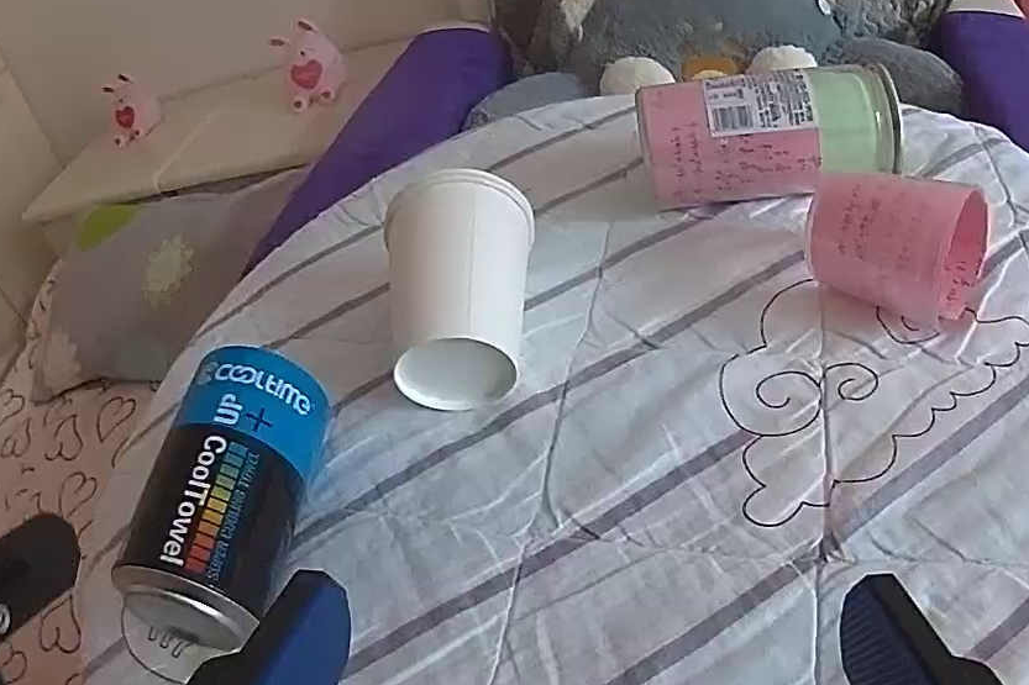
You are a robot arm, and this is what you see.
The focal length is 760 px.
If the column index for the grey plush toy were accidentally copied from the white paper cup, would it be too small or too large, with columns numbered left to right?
too small

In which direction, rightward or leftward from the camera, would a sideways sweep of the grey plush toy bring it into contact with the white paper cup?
leftward

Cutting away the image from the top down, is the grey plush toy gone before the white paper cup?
yes

